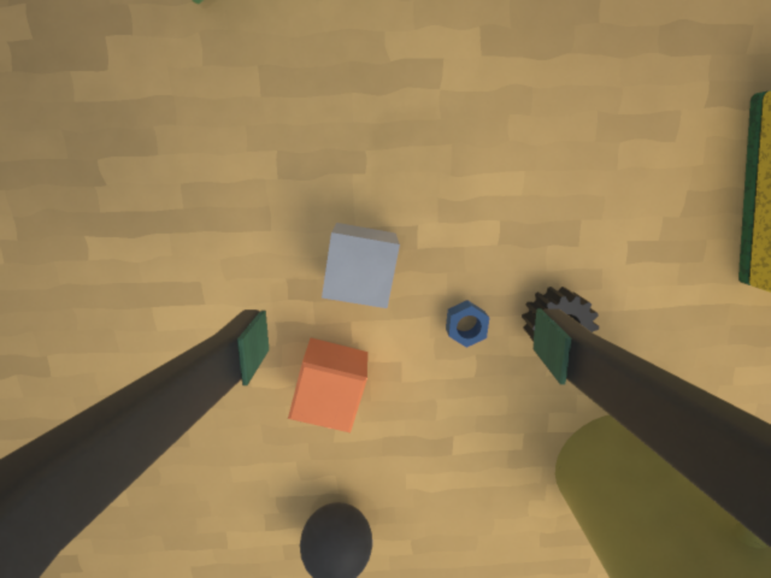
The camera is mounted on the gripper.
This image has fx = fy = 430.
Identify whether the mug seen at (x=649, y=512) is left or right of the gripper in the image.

right

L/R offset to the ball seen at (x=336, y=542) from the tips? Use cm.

3.1 to the left

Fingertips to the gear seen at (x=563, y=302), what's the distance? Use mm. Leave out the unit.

91

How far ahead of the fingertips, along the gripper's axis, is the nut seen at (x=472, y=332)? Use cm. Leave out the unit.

5.6

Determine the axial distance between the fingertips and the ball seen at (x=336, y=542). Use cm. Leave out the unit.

2.6

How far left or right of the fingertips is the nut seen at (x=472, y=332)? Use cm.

3.9 to the right

